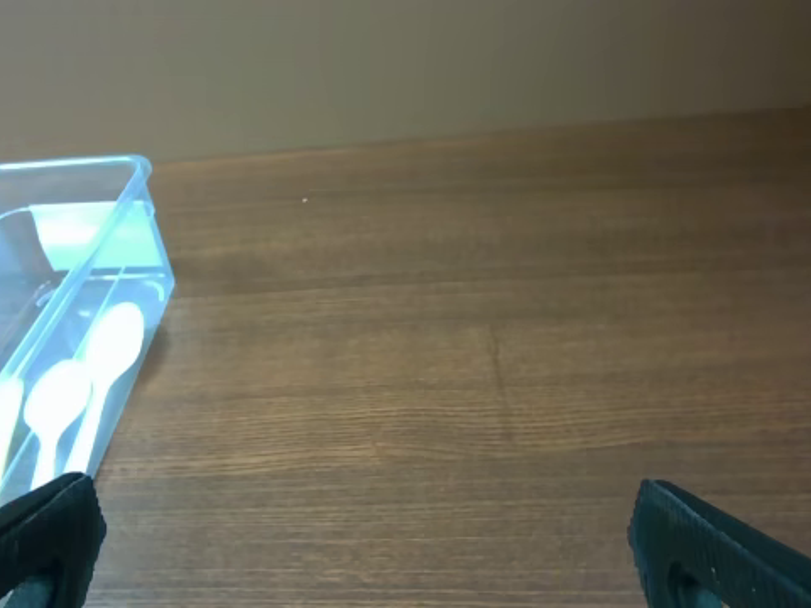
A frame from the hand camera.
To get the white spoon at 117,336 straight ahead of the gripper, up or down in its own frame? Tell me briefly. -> You'd move down.
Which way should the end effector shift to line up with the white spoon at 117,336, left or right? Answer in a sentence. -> To grasp the white spoon at 117,336, the jaws have to slide left.
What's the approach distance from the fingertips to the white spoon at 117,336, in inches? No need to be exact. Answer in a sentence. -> The approach-axis offset between the TCP and the white spoon at 117,336 is 10 in.
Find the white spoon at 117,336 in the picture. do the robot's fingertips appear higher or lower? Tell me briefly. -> The robot's fingertips are lower in the picture.
